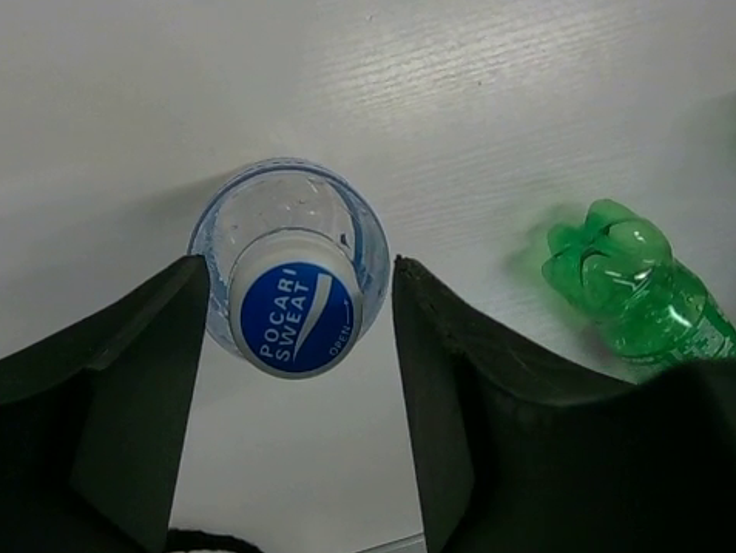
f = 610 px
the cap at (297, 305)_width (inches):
1.1
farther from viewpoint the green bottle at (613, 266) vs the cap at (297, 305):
green bottle
